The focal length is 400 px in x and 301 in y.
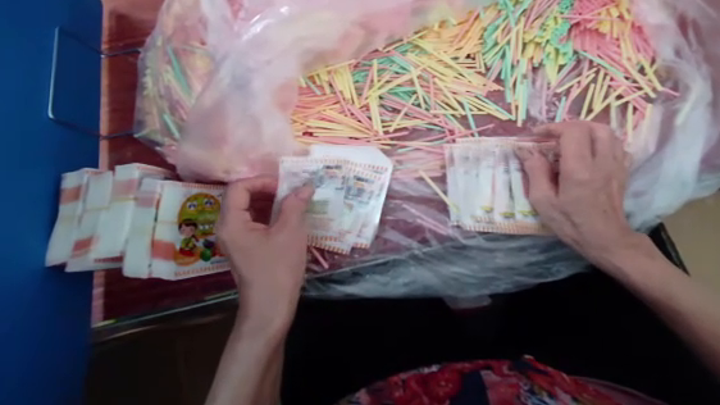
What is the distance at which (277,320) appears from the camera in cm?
31.5

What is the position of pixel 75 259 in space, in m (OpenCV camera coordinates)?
(-0.230, 0.056, 0.361)

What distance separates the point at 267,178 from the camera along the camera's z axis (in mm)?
346

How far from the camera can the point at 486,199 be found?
1.183ft

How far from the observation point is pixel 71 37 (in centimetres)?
40.0

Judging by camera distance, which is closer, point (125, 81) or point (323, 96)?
point (323, 96)

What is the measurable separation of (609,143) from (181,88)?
15.16 inches

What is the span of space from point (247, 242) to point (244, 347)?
0.286 ft

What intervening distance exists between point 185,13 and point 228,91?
15.3 cm

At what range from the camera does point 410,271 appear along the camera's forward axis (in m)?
0.39

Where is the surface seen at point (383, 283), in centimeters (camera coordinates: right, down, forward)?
(2.2, 8.8, 39.3)

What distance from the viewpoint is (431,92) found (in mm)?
399

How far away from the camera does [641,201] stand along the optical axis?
0.37 metres

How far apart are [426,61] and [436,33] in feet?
0.13

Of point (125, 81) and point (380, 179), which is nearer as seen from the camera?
point (380, 179)

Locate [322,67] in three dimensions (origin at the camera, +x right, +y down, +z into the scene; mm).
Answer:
(-40, -183, 380)

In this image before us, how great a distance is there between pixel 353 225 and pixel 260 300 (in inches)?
4.41

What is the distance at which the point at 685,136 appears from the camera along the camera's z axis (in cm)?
36.7

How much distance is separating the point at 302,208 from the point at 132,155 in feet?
0.75

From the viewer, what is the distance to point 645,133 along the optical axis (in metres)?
0.38
